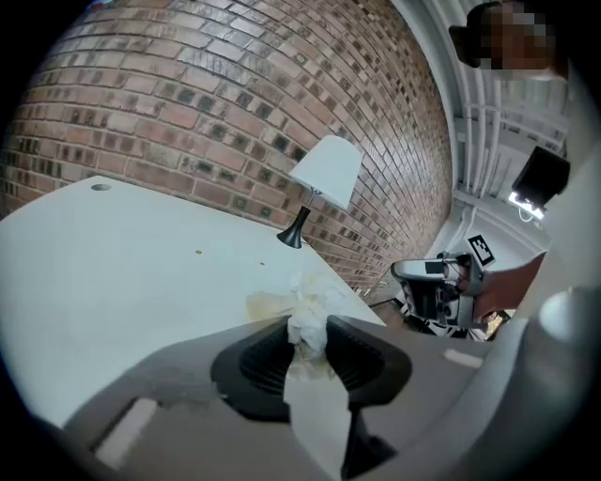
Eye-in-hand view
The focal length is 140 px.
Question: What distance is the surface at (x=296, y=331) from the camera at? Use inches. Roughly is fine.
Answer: 4 inches

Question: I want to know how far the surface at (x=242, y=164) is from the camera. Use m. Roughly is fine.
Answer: 0.40 meters

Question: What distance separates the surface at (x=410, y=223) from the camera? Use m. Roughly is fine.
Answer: 1.23 meters

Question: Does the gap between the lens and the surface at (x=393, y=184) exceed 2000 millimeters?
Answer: no

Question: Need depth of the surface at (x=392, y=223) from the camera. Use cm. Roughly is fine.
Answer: 102 centimeters

